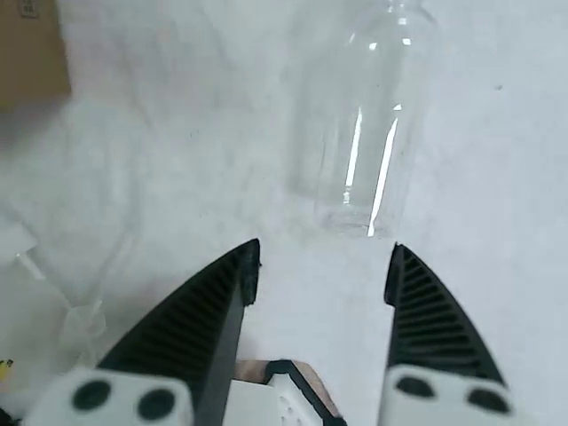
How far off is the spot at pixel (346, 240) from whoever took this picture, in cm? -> 22.6 cm.
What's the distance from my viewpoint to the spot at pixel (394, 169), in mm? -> 210 mm.
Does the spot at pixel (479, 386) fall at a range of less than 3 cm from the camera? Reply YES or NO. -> NO.
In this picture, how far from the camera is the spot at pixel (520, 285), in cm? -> 23.3 cm.
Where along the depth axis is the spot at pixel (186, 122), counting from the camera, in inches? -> 8.1 in.
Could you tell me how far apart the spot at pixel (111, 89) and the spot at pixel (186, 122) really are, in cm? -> 3.9 cm.
